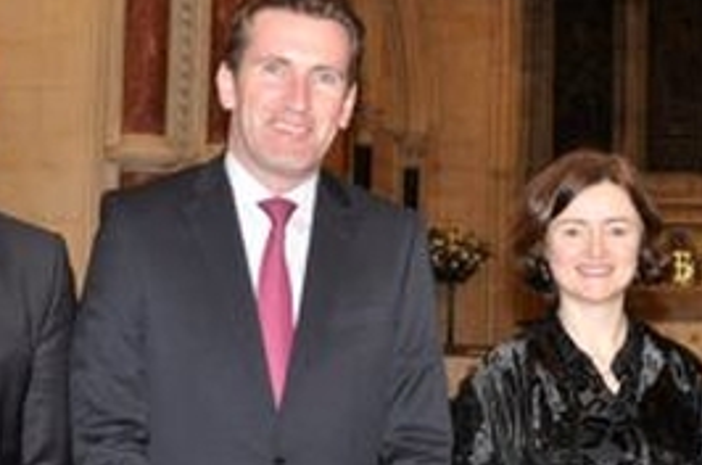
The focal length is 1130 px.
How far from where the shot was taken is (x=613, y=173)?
79.9 inches

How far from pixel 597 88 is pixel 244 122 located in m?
12.8

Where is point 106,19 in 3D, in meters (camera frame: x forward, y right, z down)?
(6.47, -1.35, -1.18)

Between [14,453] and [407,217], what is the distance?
75 cm

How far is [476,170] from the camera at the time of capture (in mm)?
13644

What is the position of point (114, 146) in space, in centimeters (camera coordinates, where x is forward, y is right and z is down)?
(639, -130, -47)

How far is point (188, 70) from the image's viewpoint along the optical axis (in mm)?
6695

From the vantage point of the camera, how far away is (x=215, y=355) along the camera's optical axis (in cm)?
181

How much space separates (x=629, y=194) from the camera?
2.03 metres

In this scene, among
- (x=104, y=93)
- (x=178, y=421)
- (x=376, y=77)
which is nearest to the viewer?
(x=178, y=421)

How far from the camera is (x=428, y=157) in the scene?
13.3 metres

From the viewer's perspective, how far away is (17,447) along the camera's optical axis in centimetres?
183

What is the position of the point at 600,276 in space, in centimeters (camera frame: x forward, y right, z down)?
(200, 45, 8)

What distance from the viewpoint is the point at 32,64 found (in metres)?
6.55

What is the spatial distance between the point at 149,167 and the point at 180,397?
4.68 metres

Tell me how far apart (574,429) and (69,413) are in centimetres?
86

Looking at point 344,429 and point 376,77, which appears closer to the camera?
point 344,429

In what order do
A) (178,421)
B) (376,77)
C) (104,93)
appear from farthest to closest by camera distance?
(376,77) > (104,93) > (178,421)

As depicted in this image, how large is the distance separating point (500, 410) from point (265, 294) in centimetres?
48

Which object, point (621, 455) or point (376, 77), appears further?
point (376, 77)

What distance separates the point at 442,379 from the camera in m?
1.88

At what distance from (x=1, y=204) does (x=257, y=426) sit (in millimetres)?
5116
